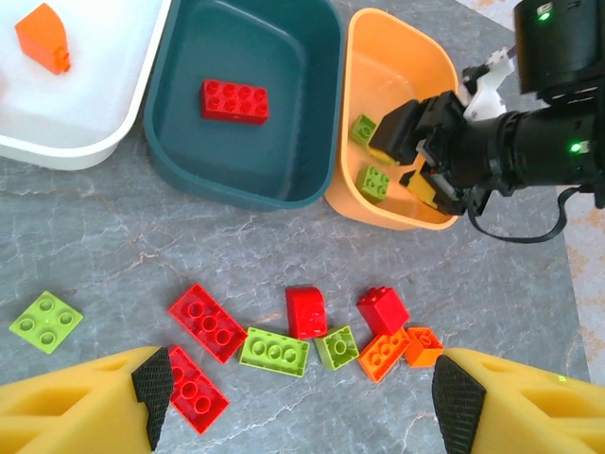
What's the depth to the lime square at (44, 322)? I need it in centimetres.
25.5 centimetres.
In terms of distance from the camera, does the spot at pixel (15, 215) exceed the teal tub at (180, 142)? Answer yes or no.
No.
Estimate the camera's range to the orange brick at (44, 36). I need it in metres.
0.280 metres.
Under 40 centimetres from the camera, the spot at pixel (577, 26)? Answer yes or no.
Yes.
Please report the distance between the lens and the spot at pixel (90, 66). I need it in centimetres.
31.9 centimetres.
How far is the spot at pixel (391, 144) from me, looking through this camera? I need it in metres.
0.330 metres.
